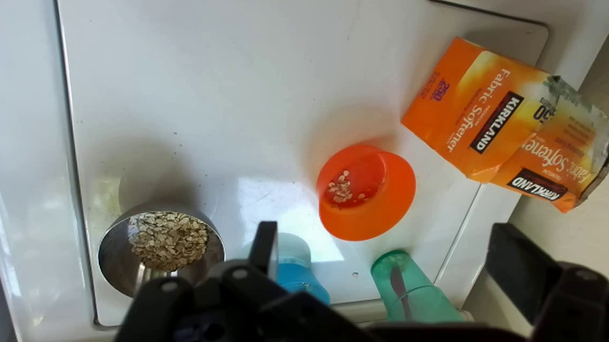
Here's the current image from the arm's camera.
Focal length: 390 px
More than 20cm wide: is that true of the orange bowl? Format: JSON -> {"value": false}
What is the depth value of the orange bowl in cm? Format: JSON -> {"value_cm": 47.6}
